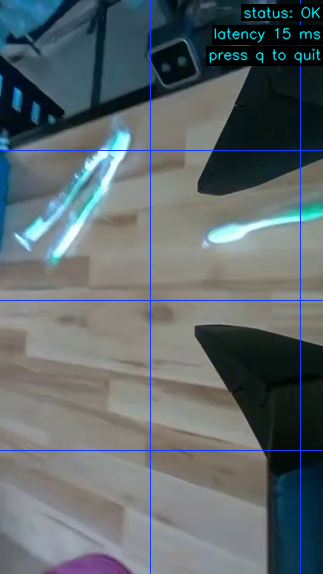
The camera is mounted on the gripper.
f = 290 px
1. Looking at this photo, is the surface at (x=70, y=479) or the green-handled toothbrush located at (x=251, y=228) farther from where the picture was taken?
the surface at (x=70, y=479)
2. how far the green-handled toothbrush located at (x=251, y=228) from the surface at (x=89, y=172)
approx. 22.4cm
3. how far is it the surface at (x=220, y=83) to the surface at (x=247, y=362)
approx. 32.9cm
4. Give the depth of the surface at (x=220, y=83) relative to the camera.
approx. 30.1cm
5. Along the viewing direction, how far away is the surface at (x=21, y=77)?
approx. 59.2cm
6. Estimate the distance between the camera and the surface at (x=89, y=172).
approx. 36.8cm
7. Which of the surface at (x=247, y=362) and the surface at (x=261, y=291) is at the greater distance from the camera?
the surface at (x=261, y=291)
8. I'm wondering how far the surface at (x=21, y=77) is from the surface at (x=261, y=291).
approx. 66.7cm
